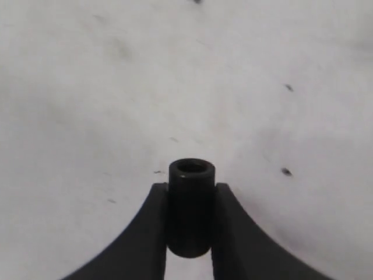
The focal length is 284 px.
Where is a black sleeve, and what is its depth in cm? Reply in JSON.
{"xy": [192, 210], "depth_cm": 10.4}
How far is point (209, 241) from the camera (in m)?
0.105
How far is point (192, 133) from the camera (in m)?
0.207
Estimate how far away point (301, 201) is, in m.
0.175
